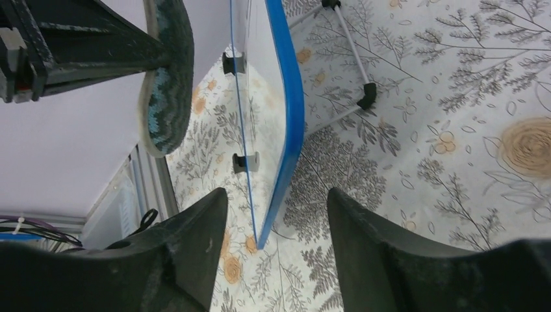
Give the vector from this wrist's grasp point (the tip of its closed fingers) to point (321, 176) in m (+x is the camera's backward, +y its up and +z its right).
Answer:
(-0.119, 0.002, 0.042)

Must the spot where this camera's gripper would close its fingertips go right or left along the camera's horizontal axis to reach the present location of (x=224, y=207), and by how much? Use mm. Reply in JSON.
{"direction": "left", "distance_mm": 26}

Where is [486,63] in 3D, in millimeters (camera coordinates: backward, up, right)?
(-205, 71, 154)

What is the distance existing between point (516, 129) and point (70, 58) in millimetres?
277

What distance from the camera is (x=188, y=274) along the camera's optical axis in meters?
0.086

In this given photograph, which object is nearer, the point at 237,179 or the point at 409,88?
the point at 409,88

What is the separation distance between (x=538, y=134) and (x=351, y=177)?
128mm

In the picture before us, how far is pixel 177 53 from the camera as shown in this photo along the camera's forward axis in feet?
0.680

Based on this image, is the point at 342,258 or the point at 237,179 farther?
the point at 237,179

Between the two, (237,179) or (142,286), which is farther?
(237,179)

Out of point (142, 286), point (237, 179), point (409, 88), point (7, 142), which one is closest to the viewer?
point (142, 286)

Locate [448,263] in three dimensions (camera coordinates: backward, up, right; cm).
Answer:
(-4.4, -1.6, 2.7)

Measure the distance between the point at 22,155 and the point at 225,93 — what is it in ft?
1.257

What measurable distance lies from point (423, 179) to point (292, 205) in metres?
0.122

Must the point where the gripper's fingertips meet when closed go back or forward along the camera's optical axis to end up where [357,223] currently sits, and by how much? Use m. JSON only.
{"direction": "back", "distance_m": 0.055}

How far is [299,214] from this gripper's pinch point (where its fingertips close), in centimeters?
13.0

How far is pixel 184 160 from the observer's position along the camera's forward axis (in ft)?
1.414

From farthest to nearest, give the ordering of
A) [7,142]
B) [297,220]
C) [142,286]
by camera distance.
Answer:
[7,142], [297,220], [142,286]

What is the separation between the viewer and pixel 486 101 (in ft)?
0.652

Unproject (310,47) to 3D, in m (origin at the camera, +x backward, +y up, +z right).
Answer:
(-0.324, 0.129, 0.038)

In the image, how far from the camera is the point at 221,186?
0.359 meters

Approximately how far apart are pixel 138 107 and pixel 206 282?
13.5 cm

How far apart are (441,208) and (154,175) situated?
1.405 feet

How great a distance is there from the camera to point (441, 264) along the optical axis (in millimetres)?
45

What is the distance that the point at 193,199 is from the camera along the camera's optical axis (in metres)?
0.390

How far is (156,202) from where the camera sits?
447 millimetres

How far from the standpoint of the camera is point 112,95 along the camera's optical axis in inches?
18.60
